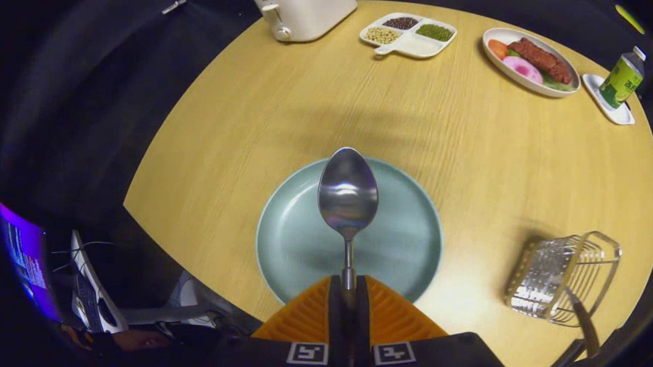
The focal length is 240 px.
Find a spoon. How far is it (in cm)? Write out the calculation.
Pixel: (348, 194)
Endpoints: (324, 220), (372, 220)
Size in pixels = 372 - 324 = 48 px
True size ~ 3.1 cm
Depth = focal length * true size / size in pixels = 240 * 3.1 / 48 = 15.5 cm
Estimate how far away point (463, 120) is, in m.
0.29
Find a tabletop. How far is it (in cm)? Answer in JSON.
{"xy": [463, 132], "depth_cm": 28.8}
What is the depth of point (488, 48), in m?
0.30
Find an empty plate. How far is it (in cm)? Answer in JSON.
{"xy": [293, 242], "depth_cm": 27.1}
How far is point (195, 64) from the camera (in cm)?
68.0
